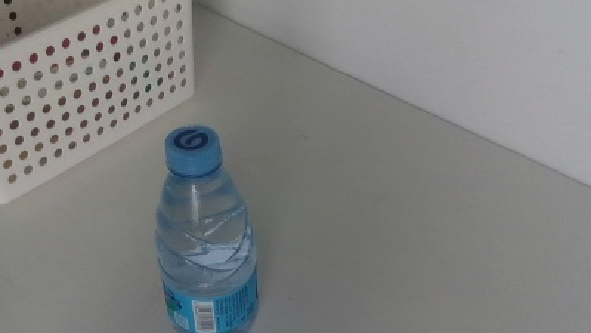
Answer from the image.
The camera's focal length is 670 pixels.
Determine whether the blue cap at 192,144 is narrower than 8 cm. Write 1 for yes and 0 for no. 1
What's the distance from my viewpoint to the blue cap at 192,144, in cm? No need to be exact. 38
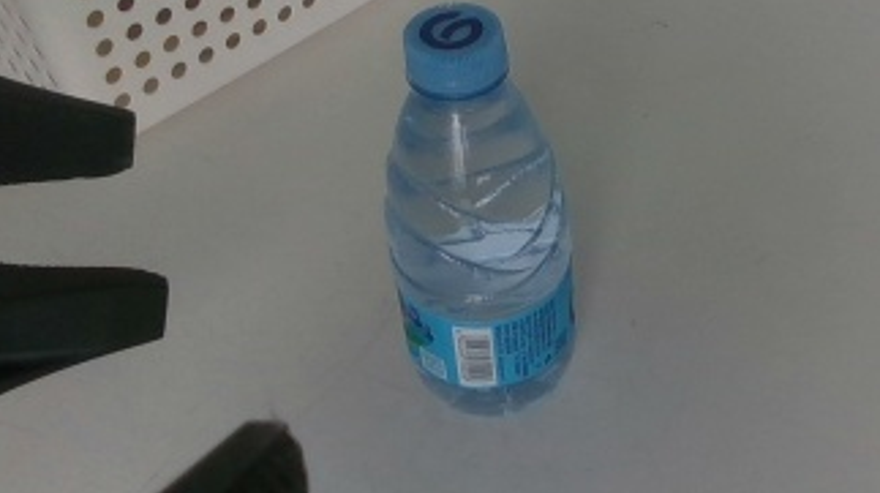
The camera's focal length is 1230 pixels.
Determine whether the bottle at 472,181 is narrower than 2.7 cm. Write 1 for yes and 0 for no. 0
What's the distance from my viewpoint to the bottle at 472,181, in cm? No need to be exact. 40
